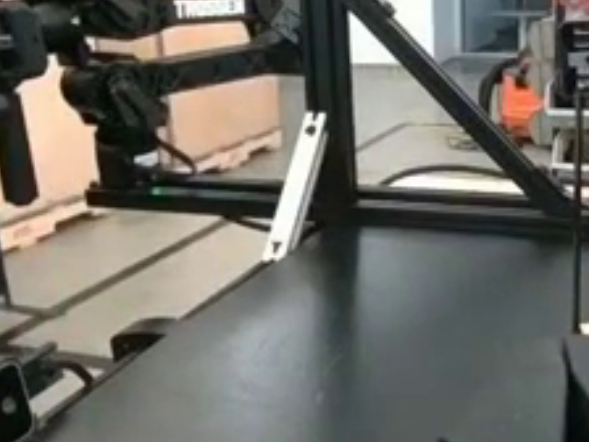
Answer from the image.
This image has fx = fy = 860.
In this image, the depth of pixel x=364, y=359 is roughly 54.1 cm.
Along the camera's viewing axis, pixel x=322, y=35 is 77.8 cm out.
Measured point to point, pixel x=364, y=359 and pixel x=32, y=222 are 317.3 cm apart.
